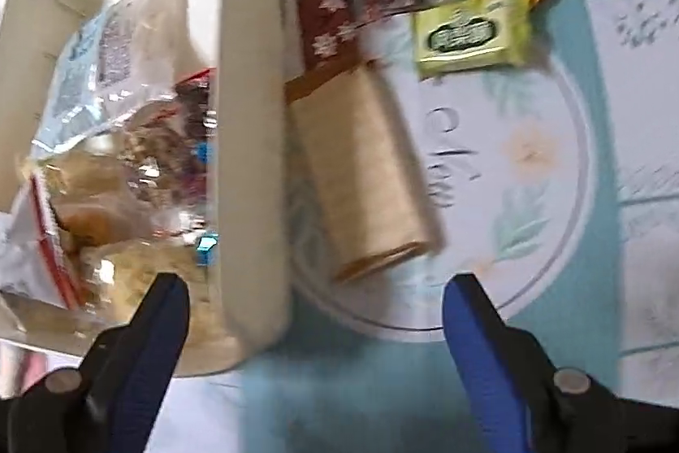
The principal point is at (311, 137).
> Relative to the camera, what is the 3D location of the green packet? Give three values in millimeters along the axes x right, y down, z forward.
(83, -65, 261)
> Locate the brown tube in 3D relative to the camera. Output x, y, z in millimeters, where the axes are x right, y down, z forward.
(28, 5, 280)
